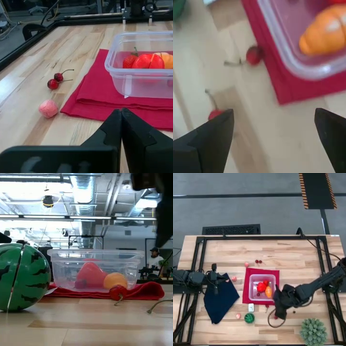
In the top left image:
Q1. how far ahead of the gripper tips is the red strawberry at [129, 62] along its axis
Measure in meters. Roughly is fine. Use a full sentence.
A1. Along the gripper's pointing direction, the red strawberry at [129, 62] lies ahead of the fingertips by 0.24 meters.

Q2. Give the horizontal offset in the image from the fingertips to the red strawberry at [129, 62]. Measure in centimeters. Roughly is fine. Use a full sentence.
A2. The lateral offset of the red strawberry at [129, 62] from the gripper fingertips is 4 centimeters to the right.

